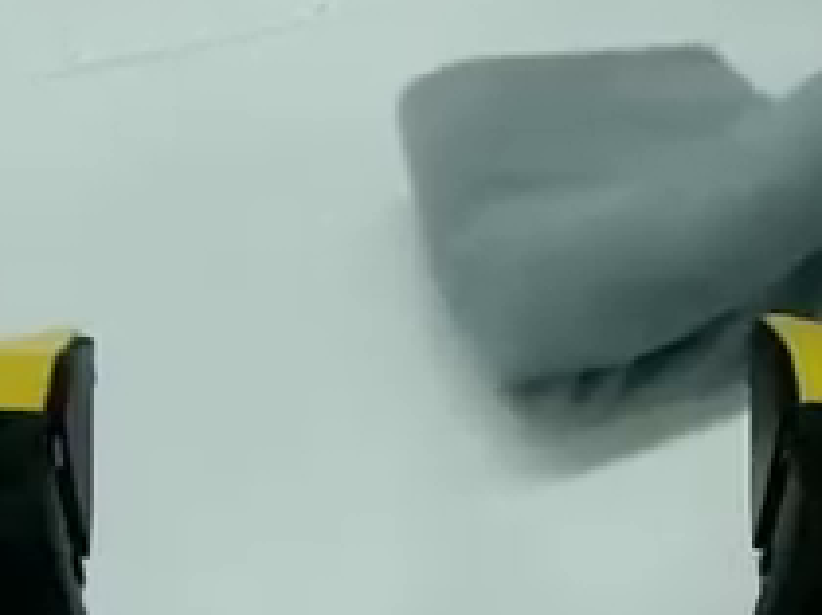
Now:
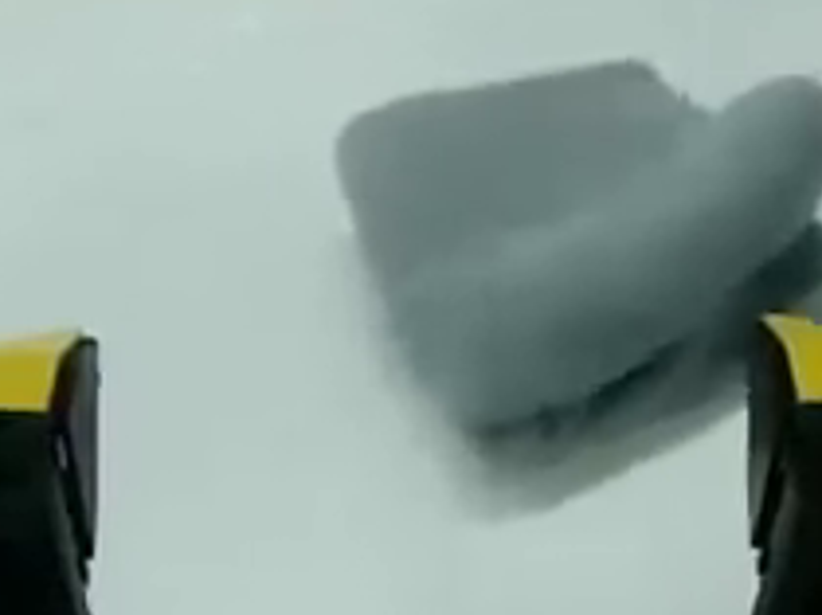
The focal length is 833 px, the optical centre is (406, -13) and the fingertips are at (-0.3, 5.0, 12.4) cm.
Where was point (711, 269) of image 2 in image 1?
[765, 246]
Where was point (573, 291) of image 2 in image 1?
[624, 257]
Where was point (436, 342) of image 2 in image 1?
[482, 301]
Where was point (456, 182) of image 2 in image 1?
[513, 145]
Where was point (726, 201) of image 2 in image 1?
[783, 183]
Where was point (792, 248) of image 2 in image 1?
out of view
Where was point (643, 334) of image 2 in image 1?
[695, 302]
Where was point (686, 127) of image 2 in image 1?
[749, 109]
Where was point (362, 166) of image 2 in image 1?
[421, 126]
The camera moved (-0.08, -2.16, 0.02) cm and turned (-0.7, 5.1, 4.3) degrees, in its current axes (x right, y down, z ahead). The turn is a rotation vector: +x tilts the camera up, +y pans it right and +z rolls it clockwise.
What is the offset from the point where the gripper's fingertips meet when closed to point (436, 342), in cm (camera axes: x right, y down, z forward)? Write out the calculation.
In image 1: (482, 301)
Lens distortion: too large to triangulate
Depth by eye ≈ 26.1 cm
Right of the camera ≈ 1.0 cm
Down from the camera ≈ 11.9 cm
Offset = (right, down, depth) - fingertips = (1.0, 11.9, 26.1) - (-0.3, 5.0, 12.4) = (1.3, 6.9, 13.7) cm
Is that point where the fingertips would close? no
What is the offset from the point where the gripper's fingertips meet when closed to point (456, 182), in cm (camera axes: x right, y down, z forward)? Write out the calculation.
In image 1: (513, 145)
Lens distortion: small
With the camera's turn undone = (513, 145) rotated by (0.7, -5.1, -4.3) degrees = (449, 128)
Shift in y = 128 - 182 = -54 px
Pixels from centre = 128 - (-13) = 141 px
Depth = (focal length * move down - pixels from centre * move ahead) / shift = (833 * (-2.16) - 141 * 0.02) / (-54) = (-1799.28 - 2.82) / (-54) = -1802.1 / (-54) = 33.4 cm
Right of the camera = (x - centre x) * depth / focal length = (456 - 406) * 33.4 / 833 = 2.0 cm
Down from the camera = (y - centre y) * depth / focal length = (182 - (-13)) * 33.4 / 833 = 7.8 cm
Offset = (right, down, depth) - fingertips = (2.0, 7.8, 33.4) - (-0.3, 5.0, 12.4) = (2.3, 2.8, 21.0) cm
Is that point where the fingertips would close? no
